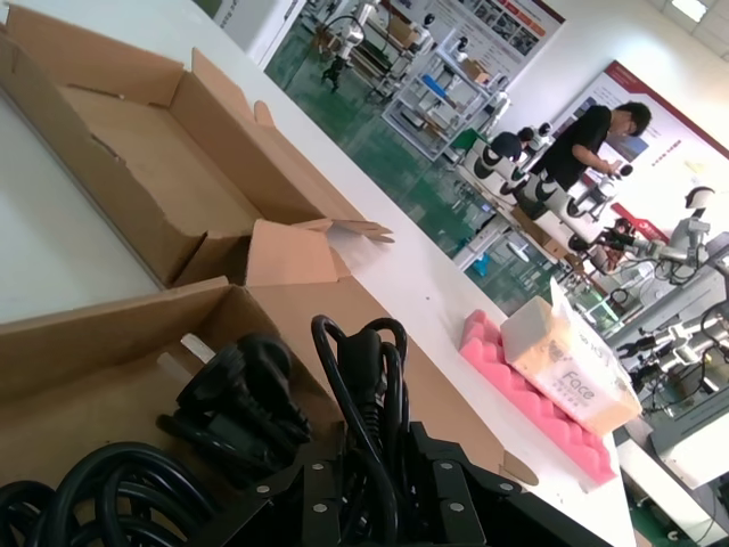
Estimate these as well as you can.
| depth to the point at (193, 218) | 37.3 cm |
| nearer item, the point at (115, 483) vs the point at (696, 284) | the point at (115, 483) |
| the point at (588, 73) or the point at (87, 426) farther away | the point at (588, 73) |
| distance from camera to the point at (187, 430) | 20.2 cm |
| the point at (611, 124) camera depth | 265.8 cm |
